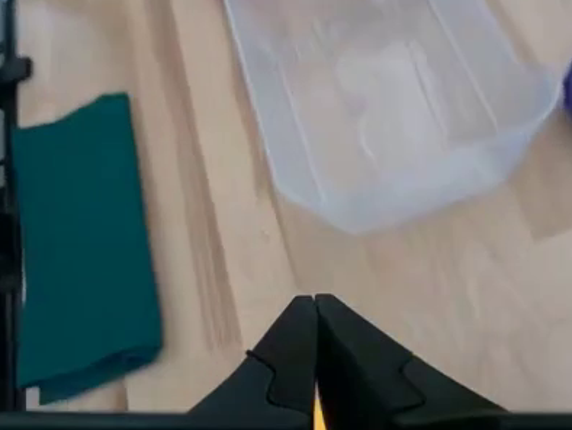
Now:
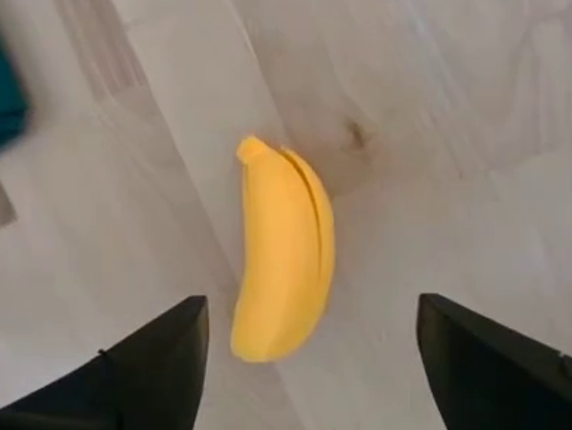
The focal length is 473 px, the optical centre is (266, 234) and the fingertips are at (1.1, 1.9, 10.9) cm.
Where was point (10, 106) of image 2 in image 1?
[154, 344]
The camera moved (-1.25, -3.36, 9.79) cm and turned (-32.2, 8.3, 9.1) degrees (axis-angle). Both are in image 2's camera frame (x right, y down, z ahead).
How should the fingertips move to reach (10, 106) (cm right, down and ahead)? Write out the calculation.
Match in image 1: (154, 344)
Lens distortion: small
Without the rotation = (154, 344) rotated by (32.2, -8.3, -9.1) degrees = (72, 94)
Disparity in x = 72 - 10 = 62 px
Pixels from centre = 72 - 266 = -194 px
Depth = (focal length * move right - pixels from centre * move ahead) / disparity = (473 * (-1.25) - (-194) * 9.79) / 62 = (-591.25 - (-1899.26)) / 62 = 1308.01 / 62 = 21.1 cm
Right of the camera ≈ -11.6 cm
Down from the camera ≈ -5.8 cm
From the fingertips = (right, down, depth) - fingertips = (-11.6, -5.8, 21.1) - (1.1, 1.9, 10.9) = (-12.7, -7.7, 10.2) cm
Between the fingers? no
